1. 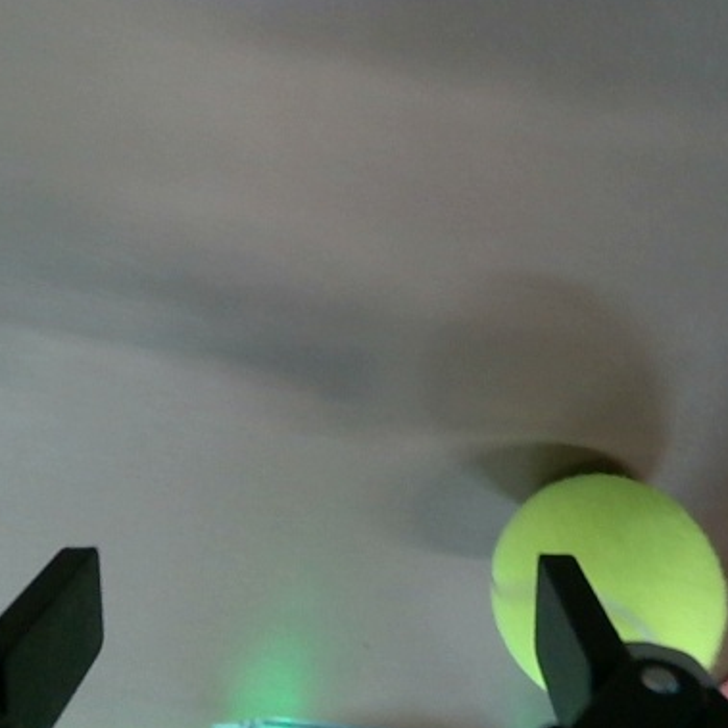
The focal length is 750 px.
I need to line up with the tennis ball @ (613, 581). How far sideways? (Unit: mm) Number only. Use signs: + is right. +71
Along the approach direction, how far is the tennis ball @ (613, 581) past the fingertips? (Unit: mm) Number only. 19
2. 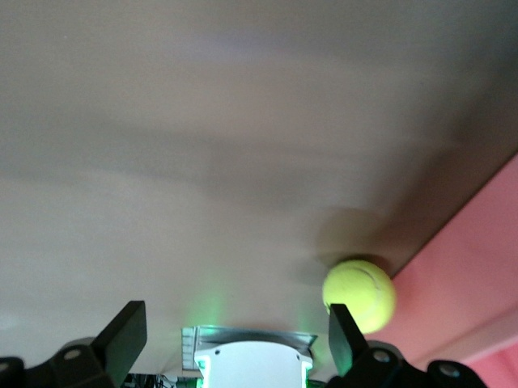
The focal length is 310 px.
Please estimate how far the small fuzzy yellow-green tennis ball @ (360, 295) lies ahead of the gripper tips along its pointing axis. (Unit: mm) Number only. 108
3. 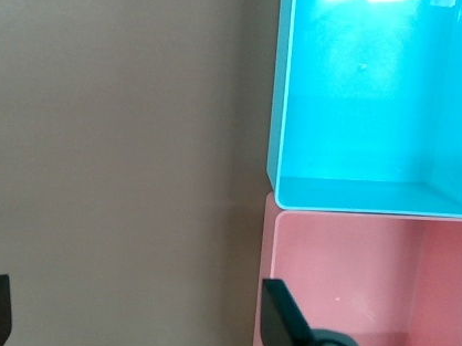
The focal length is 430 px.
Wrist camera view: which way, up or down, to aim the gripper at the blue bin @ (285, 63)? up
